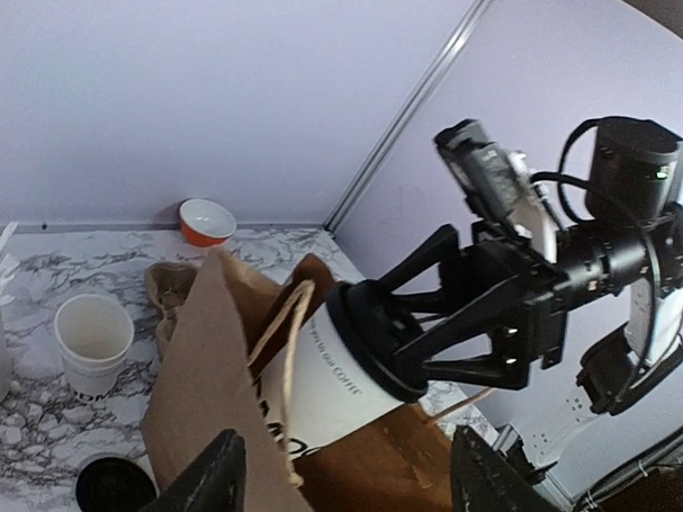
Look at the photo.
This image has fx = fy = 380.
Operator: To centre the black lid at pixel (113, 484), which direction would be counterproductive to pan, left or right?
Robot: right
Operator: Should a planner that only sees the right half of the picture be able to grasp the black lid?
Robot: no
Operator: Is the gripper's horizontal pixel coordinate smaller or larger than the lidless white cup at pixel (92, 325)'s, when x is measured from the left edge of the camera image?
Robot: larger
